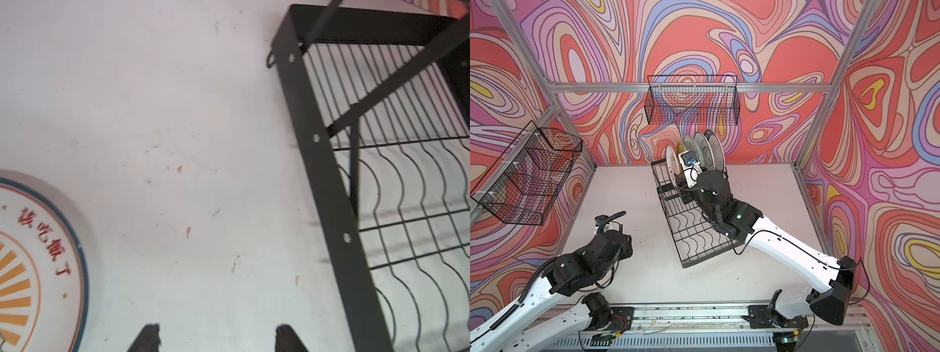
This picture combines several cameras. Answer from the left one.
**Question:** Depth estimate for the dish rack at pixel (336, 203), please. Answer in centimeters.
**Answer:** 27.2 cm.

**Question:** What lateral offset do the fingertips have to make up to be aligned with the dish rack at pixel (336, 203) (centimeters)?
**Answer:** 11.6 cm right.

